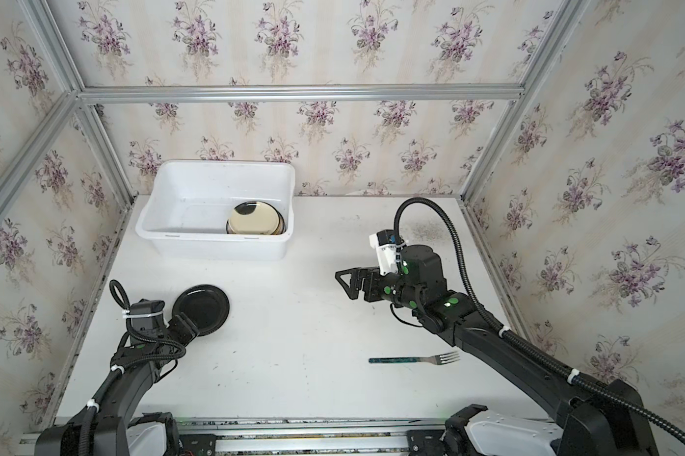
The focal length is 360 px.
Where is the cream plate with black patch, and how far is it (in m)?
(249, 218), 1.103 m
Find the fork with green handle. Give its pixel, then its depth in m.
(445, 357), 0.872 m
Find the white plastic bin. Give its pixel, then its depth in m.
(184, 215), 1.190 m
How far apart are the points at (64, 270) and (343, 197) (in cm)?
87.4
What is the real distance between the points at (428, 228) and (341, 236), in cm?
29.0
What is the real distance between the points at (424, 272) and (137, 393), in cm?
50.3
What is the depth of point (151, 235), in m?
0.94
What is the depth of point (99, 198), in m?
1.10
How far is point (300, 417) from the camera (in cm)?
79.4
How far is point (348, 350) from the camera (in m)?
0.89
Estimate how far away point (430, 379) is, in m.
0.87
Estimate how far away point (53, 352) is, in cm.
87.3
